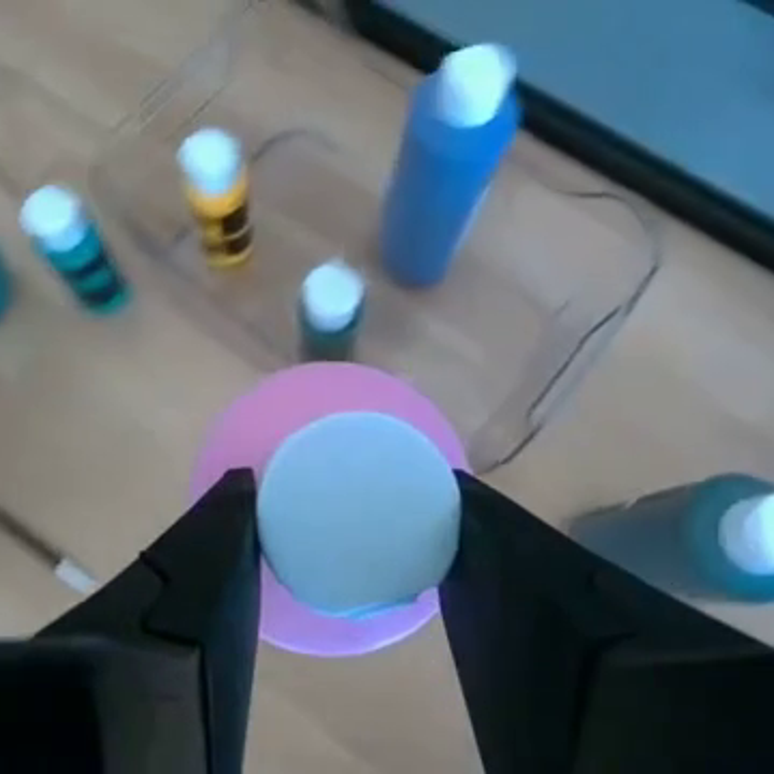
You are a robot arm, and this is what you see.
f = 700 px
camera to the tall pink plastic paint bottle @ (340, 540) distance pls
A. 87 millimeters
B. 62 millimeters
A. 87 millimeters

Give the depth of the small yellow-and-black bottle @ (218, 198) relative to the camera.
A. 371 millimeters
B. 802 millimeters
A. 371 millimeters

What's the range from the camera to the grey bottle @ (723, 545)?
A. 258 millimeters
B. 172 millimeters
A. 258 millimeters

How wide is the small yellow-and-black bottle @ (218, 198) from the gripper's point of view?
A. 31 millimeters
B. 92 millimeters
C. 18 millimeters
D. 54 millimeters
A. 31 millimeters

